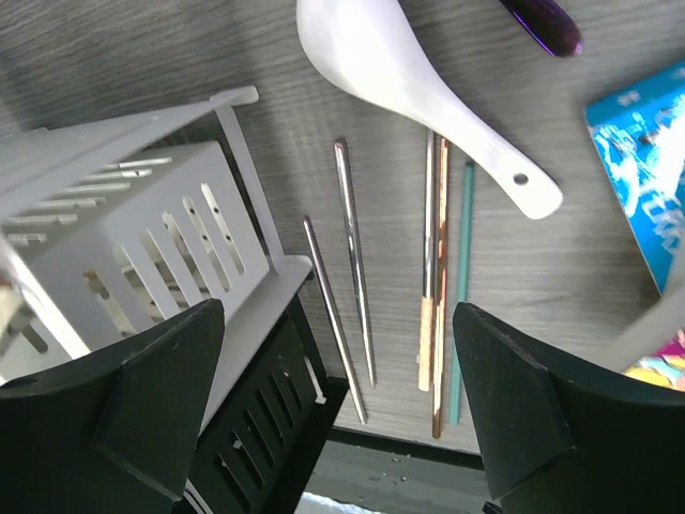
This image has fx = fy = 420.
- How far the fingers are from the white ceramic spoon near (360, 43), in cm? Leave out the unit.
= 9.8
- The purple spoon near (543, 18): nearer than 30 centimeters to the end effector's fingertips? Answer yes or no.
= Yes.
